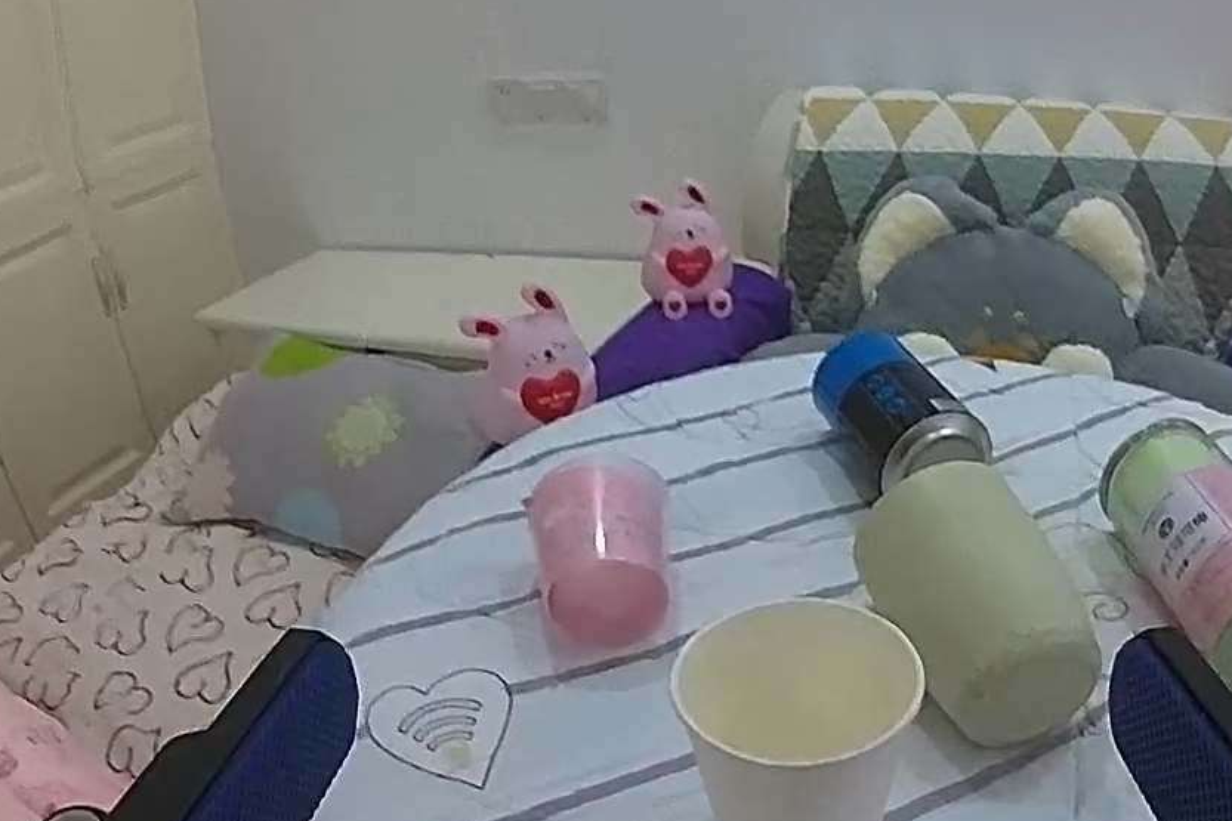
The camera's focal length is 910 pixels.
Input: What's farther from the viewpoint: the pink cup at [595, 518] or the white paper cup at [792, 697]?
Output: the pink cup
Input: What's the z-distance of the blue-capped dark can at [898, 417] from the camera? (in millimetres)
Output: 458 millimetres
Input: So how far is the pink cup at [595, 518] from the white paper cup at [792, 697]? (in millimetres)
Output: 134 millimetres
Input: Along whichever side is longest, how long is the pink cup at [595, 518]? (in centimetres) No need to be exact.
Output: 8 centimetres
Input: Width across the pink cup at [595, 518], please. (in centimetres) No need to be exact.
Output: 6 centimetres
